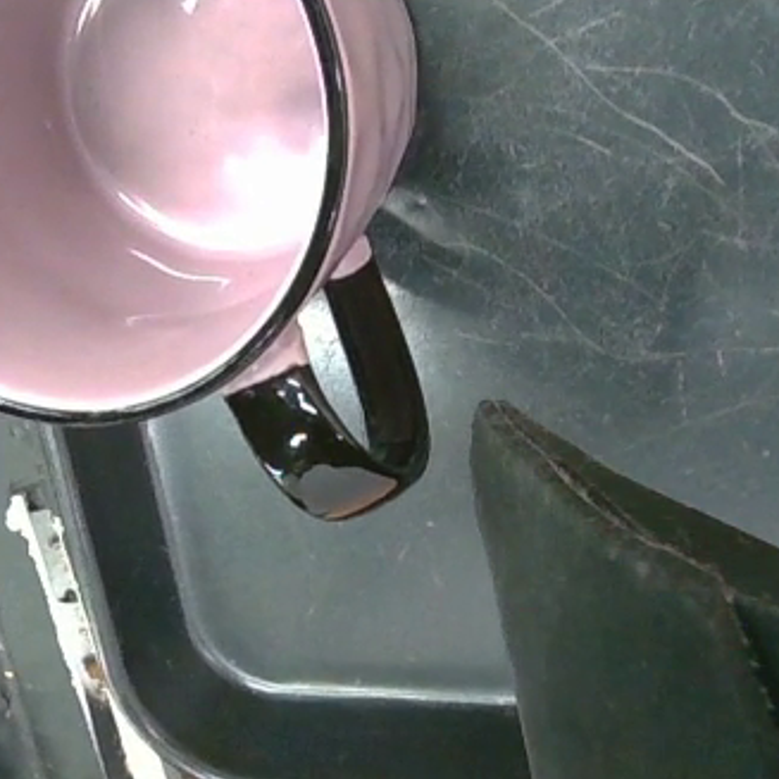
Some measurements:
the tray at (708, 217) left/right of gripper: Right.
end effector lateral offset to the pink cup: 2.8 centimetres left.
